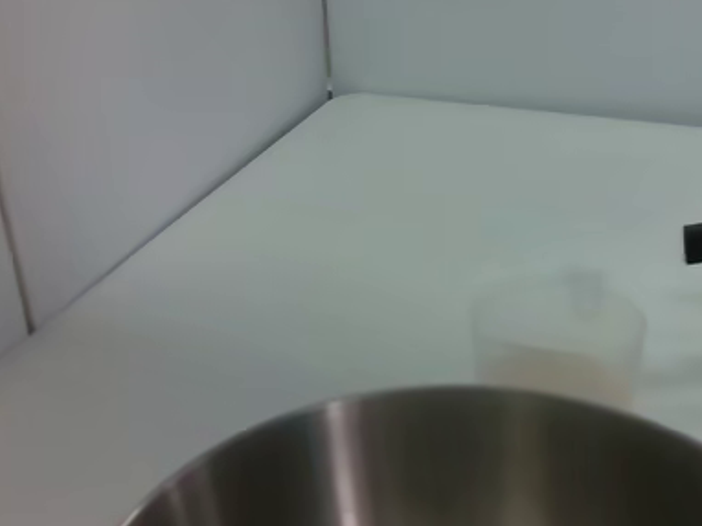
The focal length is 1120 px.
<question>Report the depth value at the point at <271, 466>. Use millimetres.</question>
<answer>390 mm</answer>
<question>Report the depth value at the point at <552, 298>. Use millimetres.</question>
<answer>614 mm</answer>
<question>Report the depth value at the point at <693, 363>. Use millimetres.</question>
<answer>555 mm</answer>
<question>Report the depth value at the point at <267, 160>. Use millimetres.</question>
<answer>806 mm</answer>
<question>Report the depth value at the point at <328, 114>. Use millimetres.</question>
<answer>875 mm</answer>
<question>Report the depth value at the point at <302, 343>. Use millimetres.</question>
<answer>592 mm</answer>
